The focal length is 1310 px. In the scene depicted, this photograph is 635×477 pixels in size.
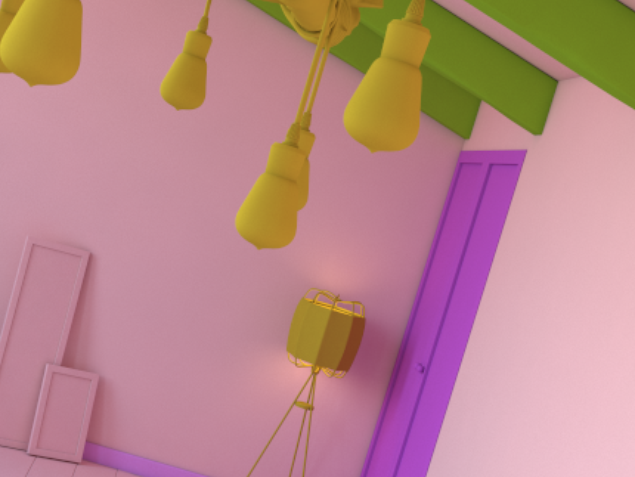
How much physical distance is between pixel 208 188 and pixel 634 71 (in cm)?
402

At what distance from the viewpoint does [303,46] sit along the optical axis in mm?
8270

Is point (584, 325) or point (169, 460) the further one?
point (169, 460)

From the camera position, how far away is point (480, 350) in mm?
6474

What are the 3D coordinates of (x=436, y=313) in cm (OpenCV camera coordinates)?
(69, 44, 768)

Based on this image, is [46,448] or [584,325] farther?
[46,448]

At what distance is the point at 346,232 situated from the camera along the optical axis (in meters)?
8.37

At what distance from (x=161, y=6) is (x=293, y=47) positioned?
2.84 feet

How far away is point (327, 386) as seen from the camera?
8.42m

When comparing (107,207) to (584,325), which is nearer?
(584,325)

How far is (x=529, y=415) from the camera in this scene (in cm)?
541

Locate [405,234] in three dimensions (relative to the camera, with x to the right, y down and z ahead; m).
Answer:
(0.56, -0.03, 8.41)

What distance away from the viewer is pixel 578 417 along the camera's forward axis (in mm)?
4837

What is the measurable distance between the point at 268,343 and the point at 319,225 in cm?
82

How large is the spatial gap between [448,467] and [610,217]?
1826 millimetres

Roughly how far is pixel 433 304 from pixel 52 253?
2.37 metres

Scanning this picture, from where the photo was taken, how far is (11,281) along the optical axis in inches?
323

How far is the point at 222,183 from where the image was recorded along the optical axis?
828cm

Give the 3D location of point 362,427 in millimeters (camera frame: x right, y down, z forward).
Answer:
(288, 1216, 8463)

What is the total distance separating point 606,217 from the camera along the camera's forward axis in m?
5.19

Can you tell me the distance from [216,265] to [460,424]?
241cm
